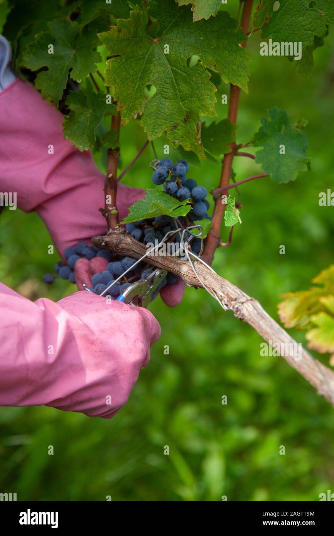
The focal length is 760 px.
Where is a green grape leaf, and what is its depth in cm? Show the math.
Location: (61, 56)
Endpoints: (36, 87), (86, 26)
Span in pixels = sqrt((86 - 36)**2 + (87 - 26)**2) = 79 px
True span ~ 8.3 cm
Distance = focal length * true span / span in pixels = 760 * 8.3 / 79 = 79.8 cm
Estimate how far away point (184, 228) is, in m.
0.770
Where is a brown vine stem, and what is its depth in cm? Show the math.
Location: (112, 178)
Endpoints: (108, 229), (115, 101)
Span in pixels = sqrt((115 - 108)**2 + (229 - 101)**2) = 128 px
True span ~ 13.9 cm
Distance = focal length * true span / span in pixels = 760 * 13.9 / 128 = 82.5 cm
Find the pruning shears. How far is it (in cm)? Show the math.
Location: (143, 289)
Endpoints: (124, 303), (167, 271)
Span in pixels = sqrt((167 - 124)**2 + (303 - 271)**2) = 54 px
True span ~ 5.5 cm
Distance = focal length * true span / span in pixels = 760 * 5.5 / 54 = 77.4 cm
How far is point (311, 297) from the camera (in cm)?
65.0
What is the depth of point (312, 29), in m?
0.744
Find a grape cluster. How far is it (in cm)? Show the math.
Location: (141, 235)
Endpoints: (44, 282), (203, 187)
Span in pixels = sqrt((203 - 44)**2 + (282 - 187)**2) = 185 px
True span ~ 19.4 cm
Distance = focal length * true span / span in pixels = 760 * 19.4 / 185 = 79.7 cm
